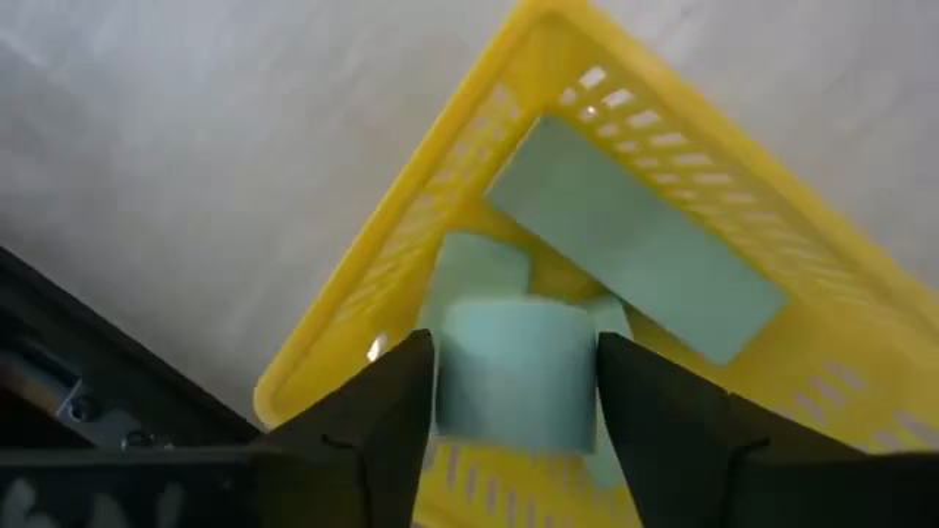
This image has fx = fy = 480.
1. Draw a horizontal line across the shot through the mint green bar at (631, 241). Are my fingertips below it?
Yes.
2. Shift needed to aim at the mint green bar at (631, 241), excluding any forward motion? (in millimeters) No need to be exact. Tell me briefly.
30 millimetres right and 20 millimetres up, roughly.
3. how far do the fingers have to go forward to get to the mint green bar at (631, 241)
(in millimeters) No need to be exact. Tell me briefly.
Approximately 20 millimetres.
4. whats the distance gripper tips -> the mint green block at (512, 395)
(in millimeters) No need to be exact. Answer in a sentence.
That's about 18 millimetres.
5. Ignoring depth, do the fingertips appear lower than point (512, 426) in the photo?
No.
